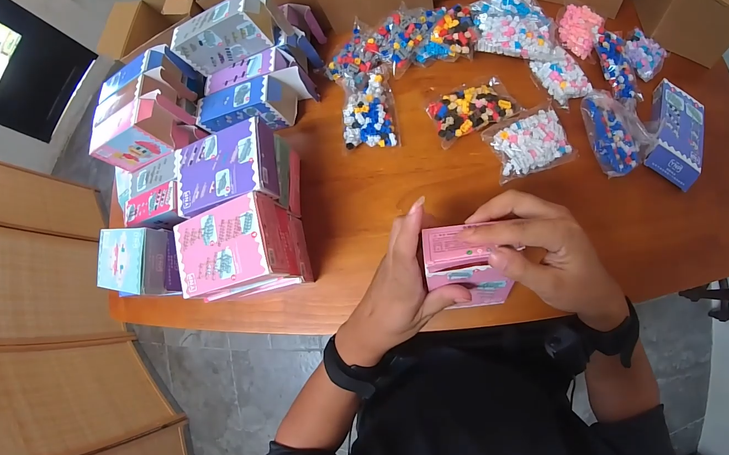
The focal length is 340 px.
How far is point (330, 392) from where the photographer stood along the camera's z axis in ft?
1.106

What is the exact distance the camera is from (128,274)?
34.0cm

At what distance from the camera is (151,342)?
140.7 cm

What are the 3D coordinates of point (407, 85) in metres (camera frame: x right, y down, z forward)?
(0.056, -0.185, 0.414)

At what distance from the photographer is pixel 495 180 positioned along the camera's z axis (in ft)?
1.239

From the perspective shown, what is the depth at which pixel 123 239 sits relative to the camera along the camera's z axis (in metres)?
0.350

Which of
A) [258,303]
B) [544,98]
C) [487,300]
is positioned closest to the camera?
[487,300]

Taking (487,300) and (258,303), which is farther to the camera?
(258,303)

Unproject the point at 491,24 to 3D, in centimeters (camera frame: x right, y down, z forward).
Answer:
(16.0, -25.4, 34.8)

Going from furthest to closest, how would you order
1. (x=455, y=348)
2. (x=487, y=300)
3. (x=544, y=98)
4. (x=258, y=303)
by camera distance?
1. (x=455, y=348)
2. (x=258, y=303)
3. (x=544, y=98)
4. (x=487, y=300)

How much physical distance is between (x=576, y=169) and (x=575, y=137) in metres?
0.042

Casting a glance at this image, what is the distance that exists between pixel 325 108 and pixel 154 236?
0.281 meters

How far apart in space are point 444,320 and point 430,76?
1.010 ft

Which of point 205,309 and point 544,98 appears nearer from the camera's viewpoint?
point 544,98

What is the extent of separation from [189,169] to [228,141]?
57 millimetres

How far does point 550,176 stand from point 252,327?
1.380ft

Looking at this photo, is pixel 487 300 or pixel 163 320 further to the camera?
pixel 163 320

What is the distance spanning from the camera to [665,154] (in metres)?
0.288

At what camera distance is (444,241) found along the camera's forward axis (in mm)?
261

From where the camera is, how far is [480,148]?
1.231 ft

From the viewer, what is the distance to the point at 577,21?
34.3 centimetres

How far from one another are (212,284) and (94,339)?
4.622ft

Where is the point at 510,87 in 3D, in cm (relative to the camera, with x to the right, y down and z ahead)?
(18.4, -17.6, 37.6)
